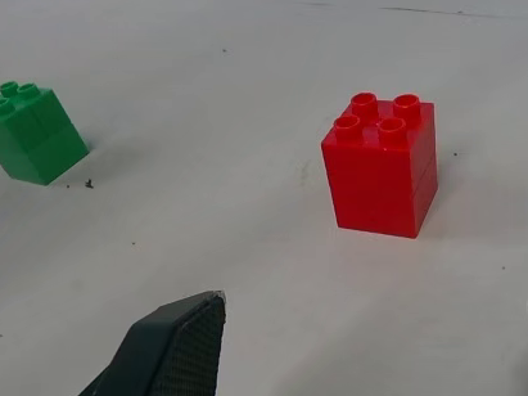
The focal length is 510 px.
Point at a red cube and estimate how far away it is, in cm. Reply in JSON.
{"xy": [380, 145], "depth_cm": 15.6}
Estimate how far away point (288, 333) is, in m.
0.149
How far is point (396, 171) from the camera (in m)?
0.159
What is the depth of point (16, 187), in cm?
25.1
